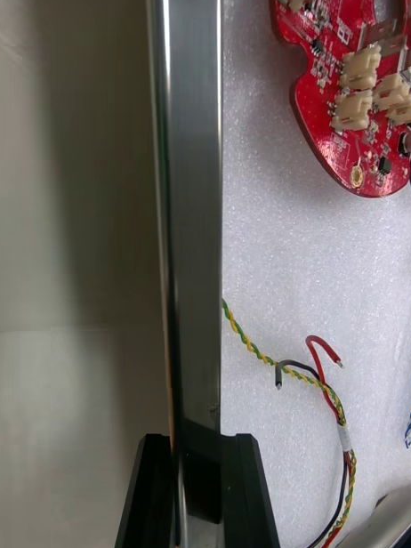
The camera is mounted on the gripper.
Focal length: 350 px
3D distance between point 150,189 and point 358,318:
140 mm
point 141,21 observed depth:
94 mm
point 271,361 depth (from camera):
168 mm
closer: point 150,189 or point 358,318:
point 150,189
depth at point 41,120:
90 mm
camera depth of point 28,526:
129 mm
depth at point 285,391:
181 mm
